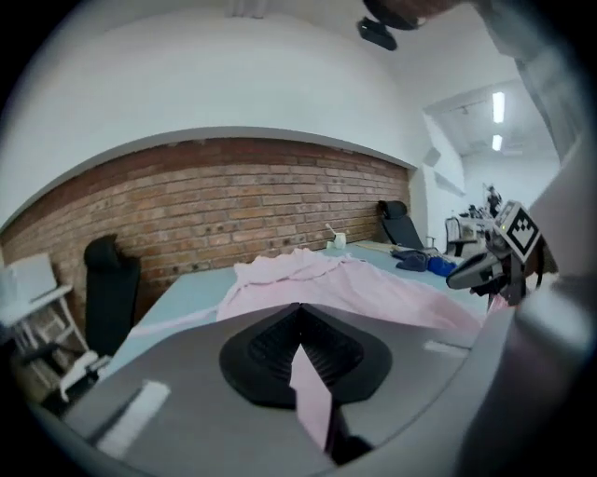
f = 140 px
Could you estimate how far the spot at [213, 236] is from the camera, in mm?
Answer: 638 millimetres
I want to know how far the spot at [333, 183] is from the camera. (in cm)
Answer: 88.7 centimetres
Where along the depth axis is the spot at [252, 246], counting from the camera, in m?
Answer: 0.720 metres
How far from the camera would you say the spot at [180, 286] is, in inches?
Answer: 18.0 inches
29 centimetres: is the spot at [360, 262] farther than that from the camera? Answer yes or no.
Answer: yes
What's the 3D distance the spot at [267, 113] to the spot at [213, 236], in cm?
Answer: 66.3 centimetres
